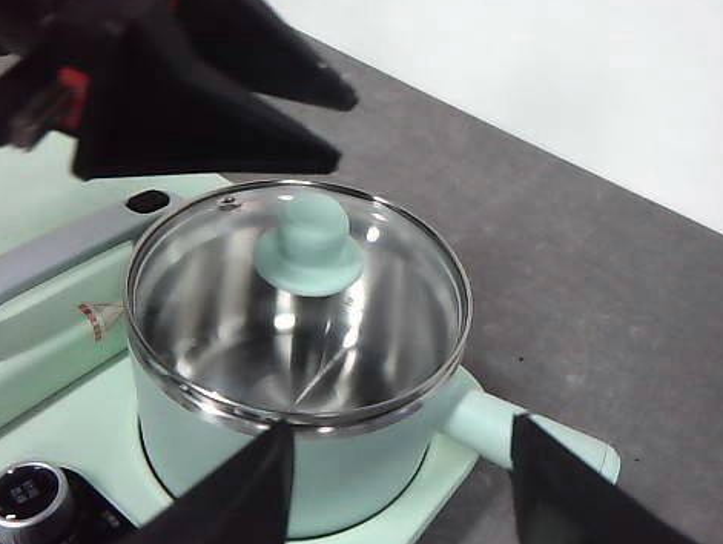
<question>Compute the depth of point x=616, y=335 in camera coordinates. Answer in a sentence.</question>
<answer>Seen from the camera, point x=616, y=335 lies at a depth of 0.537 m.</answer>
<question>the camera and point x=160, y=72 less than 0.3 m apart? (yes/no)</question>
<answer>Yes.</answer>
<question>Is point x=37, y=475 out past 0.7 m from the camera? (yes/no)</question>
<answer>No.</answer>
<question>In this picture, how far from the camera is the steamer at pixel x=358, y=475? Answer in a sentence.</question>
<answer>The camera sees the steamer at pixel x=358, y=475 at a depth of 0.301 m.</answer>
